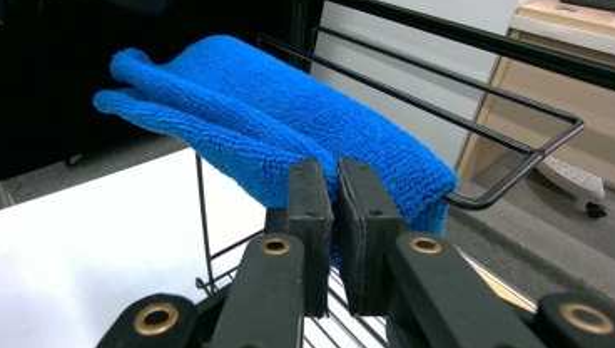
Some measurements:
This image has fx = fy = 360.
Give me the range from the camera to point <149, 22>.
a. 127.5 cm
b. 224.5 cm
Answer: a
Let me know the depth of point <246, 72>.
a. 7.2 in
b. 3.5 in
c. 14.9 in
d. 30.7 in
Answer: a
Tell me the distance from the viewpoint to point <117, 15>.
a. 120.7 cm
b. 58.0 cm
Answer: a
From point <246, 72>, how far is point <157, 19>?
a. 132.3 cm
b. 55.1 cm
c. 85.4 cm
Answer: a
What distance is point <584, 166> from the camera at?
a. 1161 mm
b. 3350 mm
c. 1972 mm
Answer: a
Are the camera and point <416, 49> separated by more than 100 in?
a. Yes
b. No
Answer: b
